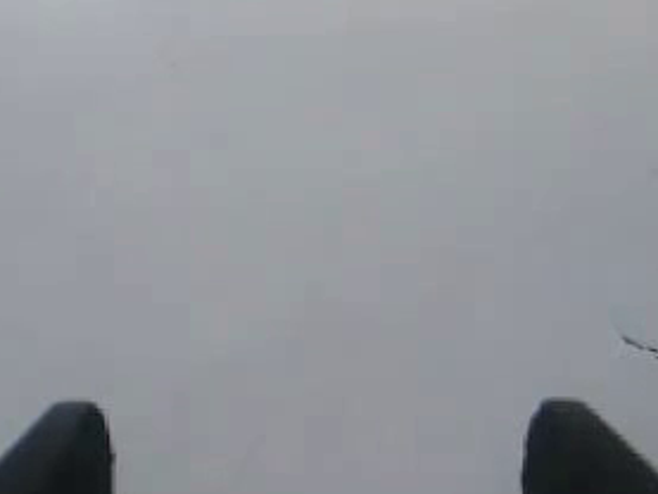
Is the spot at pixel 452,490 in excess of 60 cm from the lens? True or false?
Answer:
false
I'm wondering how far the spot at pixel 447,416 is from the spot at pixel 146,428. Measure in cm. Just the number.
Answer:
8.3
Which is at less depth: the spot at pixel 367,155 or the spot at pixel 473,371?
Answer:
spot at pixel 473,371
Which is nearest the camera out of the spot at pixel 326,169 and the spot at pixel 131,409?
Answer:
spot at pixel 131,409
What's the depth to the spot at pixel 447,416 (cm)? Just the number.
Answer:
30.5
Could you estimate how far the spot at pixel 146,428 is from the camera (cm)? Just the number.
Answer:
32.4
Estimate, in the real 3D scene, the distance from the spot at pixel 131,409 to the spot at pixel 326,169. Measure in cm. Just the number.
Answer:
11.8
